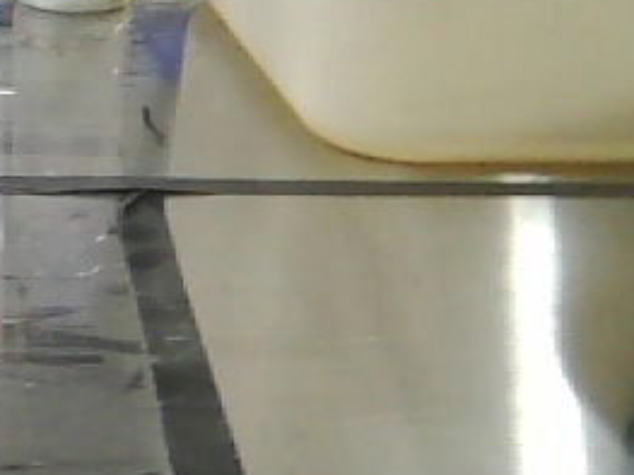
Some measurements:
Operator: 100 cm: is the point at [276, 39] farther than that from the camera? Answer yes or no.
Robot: no
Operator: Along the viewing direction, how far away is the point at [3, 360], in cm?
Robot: ~28.9 cm
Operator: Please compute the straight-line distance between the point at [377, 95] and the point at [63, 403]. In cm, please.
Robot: ~20.6 cm
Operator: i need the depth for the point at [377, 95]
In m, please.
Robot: ~0.440 m
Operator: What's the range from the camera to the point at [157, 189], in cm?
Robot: ~40.9 cm
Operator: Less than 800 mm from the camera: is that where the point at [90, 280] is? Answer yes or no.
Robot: yes
